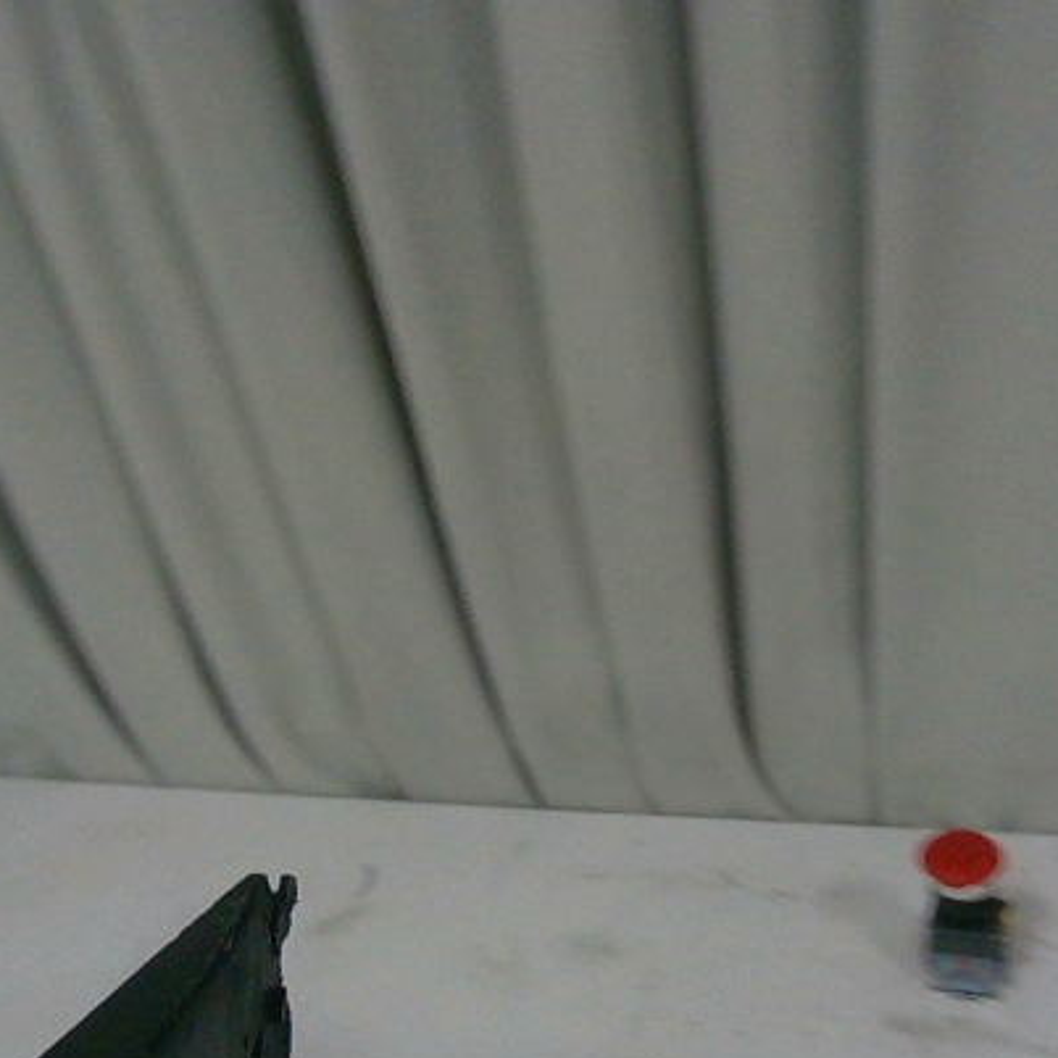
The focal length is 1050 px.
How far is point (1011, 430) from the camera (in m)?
0.470
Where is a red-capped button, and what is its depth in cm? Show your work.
Location: (959, 856)
Edges: (922, 860), (1001, 860)
Apparent span = 1001 - 922 = 79 px
True span ~ 3.5 cm
Depth = focal length * true span / apparent span = 1050 * 3.5 / 79 = 46.5 cm
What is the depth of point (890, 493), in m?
0.499
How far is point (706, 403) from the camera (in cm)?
51.9
